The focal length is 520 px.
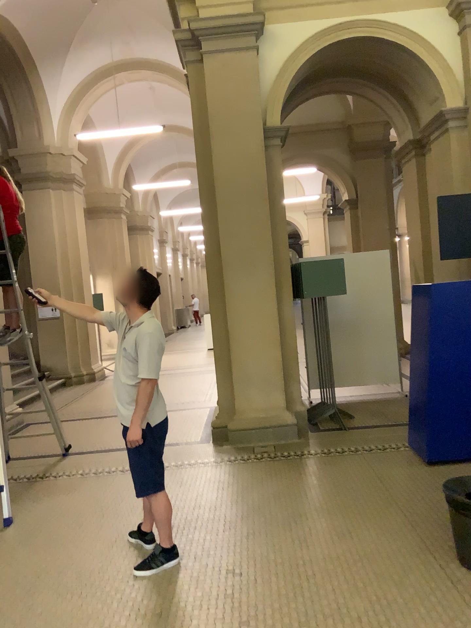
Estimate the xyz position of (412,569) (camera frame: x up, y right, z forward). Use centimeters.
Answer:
(-134, 92, 273)

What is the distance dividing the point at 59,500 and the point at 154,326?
2097 millimetres

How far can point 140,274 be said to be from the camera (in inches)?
117

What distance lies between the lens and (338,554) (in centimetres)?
294

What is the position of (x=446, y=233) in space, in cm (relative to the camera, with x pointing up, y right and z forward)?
(65, 174, 432)

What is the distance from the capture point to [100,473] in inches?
183

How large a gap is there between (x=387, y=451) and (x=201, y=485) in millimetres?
1672

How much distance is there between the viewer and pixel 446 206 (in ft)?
14.2

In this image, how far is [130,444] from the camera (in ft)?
9.25

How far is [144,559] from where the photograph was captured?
9.71ft

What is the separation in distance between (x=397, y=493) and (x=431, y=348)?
1182 mm

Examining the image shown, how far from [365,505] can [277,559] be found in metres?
0.89

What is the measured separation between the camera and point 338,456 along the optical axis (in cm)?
458

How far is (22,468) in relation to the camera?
4.73 metres

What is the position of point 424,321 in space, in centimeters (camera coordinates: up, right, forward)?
(-8, 154, 427)

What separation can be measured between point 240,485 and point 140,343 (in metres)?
1.84

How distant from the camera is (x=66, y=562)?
315cm
